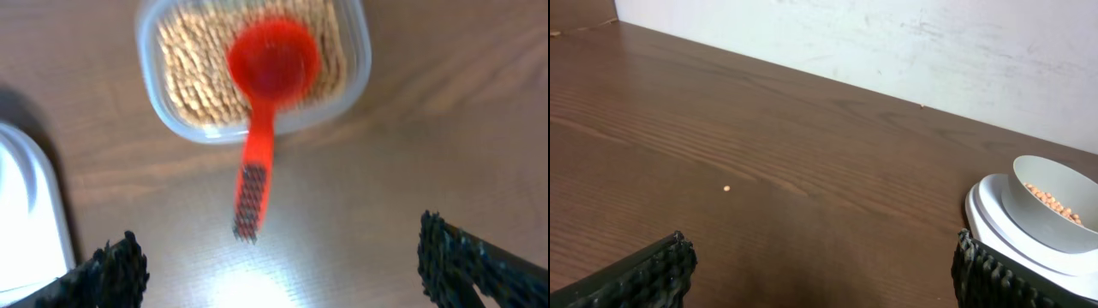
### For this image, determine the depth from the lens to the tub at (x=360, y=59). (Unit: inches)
7.6

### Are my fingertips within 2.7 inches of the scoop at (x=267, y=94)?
No

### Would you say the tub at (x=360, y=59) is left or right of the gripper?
right

